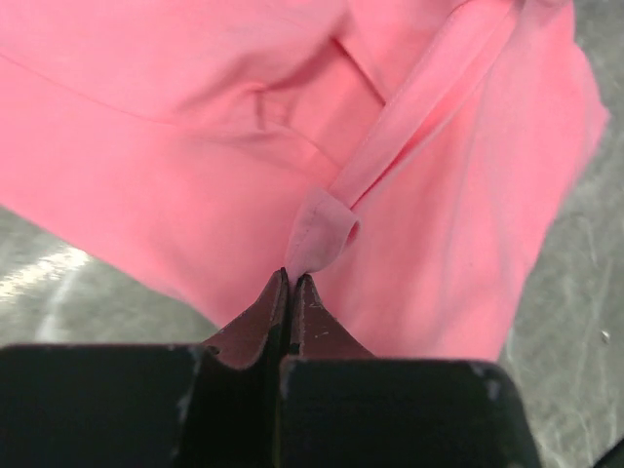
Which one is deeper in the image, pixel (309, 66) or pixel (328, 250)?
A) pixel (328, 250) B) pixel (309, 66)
B

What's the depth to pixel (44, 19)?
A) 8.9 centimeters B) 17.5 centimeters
B

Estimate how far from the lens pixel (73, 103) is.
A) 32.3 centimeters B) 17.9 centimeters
B

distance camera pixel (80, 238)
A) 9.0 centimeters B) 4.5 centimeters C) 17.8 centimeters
C

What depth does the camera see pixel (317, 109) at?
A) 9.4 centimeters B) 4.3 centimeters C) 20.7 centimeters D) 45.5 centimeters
C

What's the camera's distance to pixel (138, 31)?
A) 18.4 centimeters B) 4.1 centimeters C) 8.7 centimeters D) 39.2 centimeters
A

